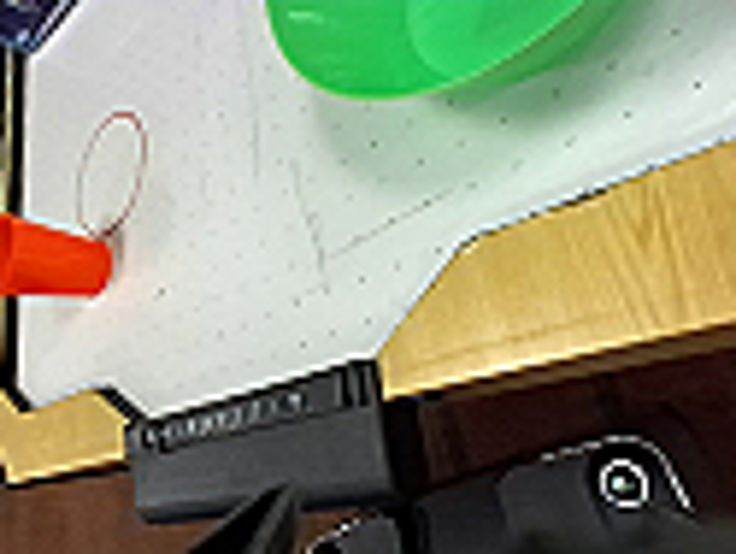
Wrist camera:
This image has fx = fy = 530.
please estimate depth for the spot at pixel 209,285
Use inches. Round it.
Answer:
About 15 in.
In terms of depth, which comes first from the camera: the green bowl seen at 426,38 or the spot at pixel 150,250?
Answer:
The green bowl seen at 426,38.
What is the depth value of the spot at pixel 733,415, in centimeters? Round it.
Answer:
About 78 cm.
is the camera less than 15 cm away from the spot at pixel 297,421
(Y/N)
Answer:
N.
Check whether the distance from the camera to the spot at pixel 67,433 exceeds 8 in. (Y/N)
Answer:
Y.
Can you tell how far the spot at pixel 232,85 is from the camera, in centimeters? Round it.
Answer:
About 41 cm.
